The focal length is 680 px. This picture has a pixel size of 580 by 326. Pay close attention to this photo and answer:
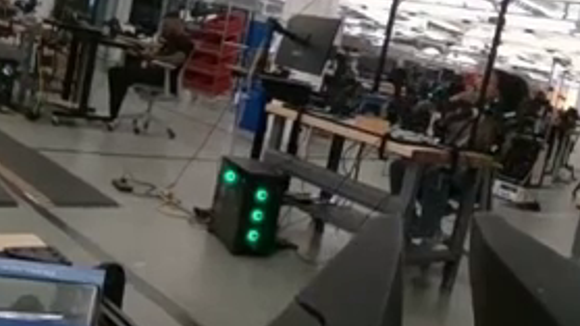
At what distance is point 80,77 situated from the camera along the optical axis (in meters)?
5.667

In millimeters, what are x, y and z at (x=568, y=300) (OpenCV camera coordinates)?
(32, 16, 74)

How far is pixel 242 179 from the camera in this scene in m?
3.827

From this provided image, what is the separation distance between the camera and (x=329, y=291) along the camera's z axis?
7.9cm

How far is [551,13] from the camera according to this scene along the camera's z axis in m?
5.147

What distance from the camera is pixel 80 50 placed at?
5648 mm

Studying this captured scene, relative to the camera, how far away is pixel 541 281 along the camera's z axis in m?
0.079

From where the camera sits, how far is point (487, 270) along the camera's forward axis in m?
0.091

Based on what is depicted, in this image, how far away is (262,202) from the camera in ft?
12.584

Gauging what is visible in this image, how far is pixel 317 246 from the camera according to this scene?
4.152 metres
